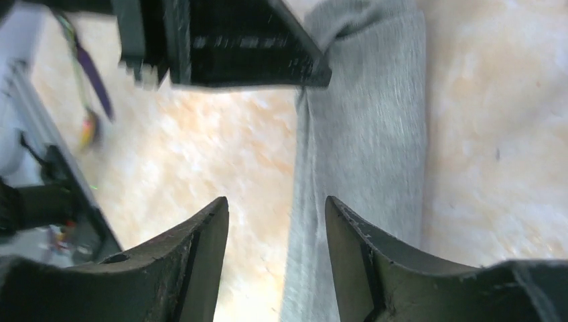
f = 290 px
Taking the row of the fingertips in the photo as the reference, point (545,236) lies below it.
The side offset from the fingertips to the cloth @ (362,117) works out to 2 inches right.
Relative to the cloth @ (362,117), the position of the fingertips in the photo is lower.
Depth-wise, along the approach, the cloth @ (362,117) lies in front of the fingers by 3 inches.
